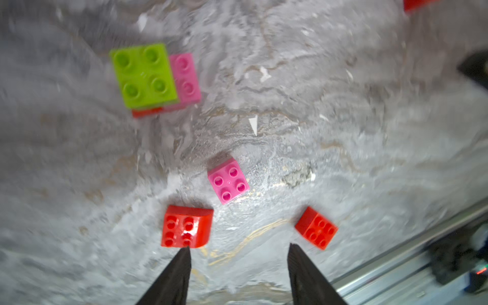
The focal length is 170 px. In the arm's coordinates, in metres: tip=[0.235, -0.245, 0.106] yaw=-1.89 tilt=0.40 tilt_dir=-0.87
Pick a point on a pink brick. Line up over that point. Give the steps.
Pink brick: pixel (228, 180)
Spot straight below the gripper: (223, 202)
Gap right in the picture ≈ 0.004 m
Gap up in the picture ≈ 0.018 m
Picture right, in the arm's axes = (cos(yaw), sin(yaw)) = (cos(-1.89), sin(-1.89)) = (-0.314, -0.949)
Picture up, in the arm's axes = (-sin(yaw), cos(yaw)) = (0.949, -0.314)
Move = gap right × picture right + gap up × picture up = 0.004 × (-0.314, -0.949) + 0.018 × (0.949, -0.314) = (0.016, -0.009) m
New position = tip + move = (0.235, -0.245) + (0.016, -0.009) = (0.251, -0.254) m
Distance to move = √(0.016² + (-0.009)²) = 0.018 m
Lined up already (within 0.02 m)? 0.018 < 0.02, so yes
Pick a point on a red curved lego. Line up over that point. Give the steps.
Red curved lego: pixel (186, 227)
Spot straight below the gripper: (223, 202)
Gap right in the picture ≈ -0.035 m
Gap up in the picture ≈ -0.020 m
Picture right, in the arm's axes = (cos(yaw), sin(yaw)) = (cos(-1.89), sin(-1.89)) = (-0.314, -0.949)
Picture up, in the arm's axes = (-sin(yaw), cos(yaw)) = (0.949, -0.314)
Move = gap right × picture right + gap up × picture up = -0.035 × (-0.314, -0.949) + (-0.020) × (0.949, -0.314) = (-0.008, 0.039) m
New position = tip + move = (0.235, -0.245) + (-0.008, 0.039) = (0.227, -0.206) m
Distance to move = √((-0.008)² + 0.039²) = 0.040 m
Lined up already (within 0.02 m)? 0.040 ≥ 0.02, so no
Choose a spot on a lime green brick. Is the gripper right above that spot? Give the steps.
Lime green brick: pixel (143, 75)
Spot straight below the gripper: (223, 202)
Gap right in the picture ≈ -0.052 m
Gap up in the picture ≈ 0.094 m
Picture right, in the arm's axes = (cos(yaw), sin(yaw)) = (cos(-1.89), sin(-1.89)) = (-0.314, -0.949)
Picture up, in the arm's axes = (-sin(yaw), cos(yaw)) = (0.949, -0.314)
Move = gap right × picture right + gap up × picture up = -0.052 × (-0.314, -0.949) + 0.094 × (0.949, -0.314) = (0.106, 0.020) m
New position = tip + move = (0.235, -0.245) + (0.106, 0.020) = (0.341, -0.225) m
Distance to move = √(0.106² + 0.020²) = 0.108 m
Lined up (within 0.02 m)? 0.108 ≥ 0.02, so no
